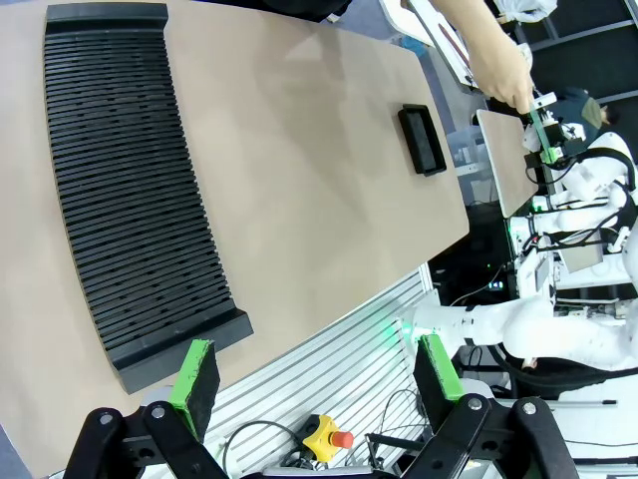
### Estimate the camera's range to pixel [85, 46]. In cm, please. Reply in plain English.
Maybe 34.4 centimeters.

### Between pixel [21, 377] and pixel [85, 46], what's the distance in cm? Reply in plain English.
Approximately 40.3 centimeters.

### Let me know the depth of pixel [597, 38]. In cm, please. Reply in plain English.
About 270.7 centimeters.

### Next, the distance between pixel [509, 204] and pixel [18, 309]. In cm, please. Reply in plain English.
Looks like 214.0 centimeters.

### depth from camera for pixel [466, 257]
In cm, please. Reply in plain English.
About 230.6 centimeters from the camera.

